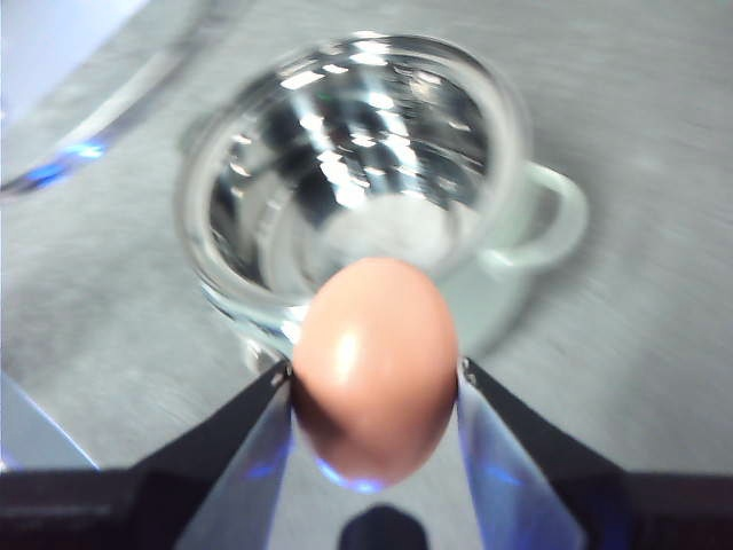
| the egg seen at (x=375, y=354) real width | 4 cm |
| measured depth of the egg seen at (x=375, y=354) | 11 cm |
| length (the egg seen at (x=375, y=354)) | 5 cm |
